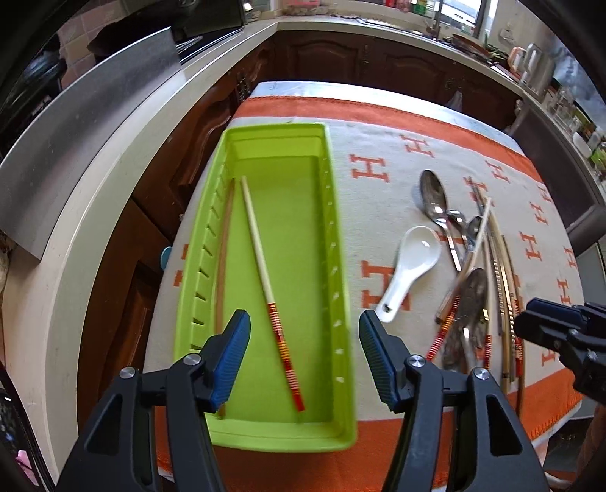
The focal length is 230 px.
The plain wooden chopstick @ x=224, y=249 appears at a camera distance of 20.9cm.
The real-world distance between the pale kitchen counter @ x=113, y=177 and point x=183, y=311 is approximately 13.5cm.
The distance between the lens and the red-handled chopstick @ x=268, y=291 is 19.0cm.
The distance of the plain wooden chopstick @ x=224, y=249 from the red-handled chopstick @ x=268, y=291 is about 6.1cm.
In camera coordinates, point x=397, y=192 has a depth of 24.7cm.
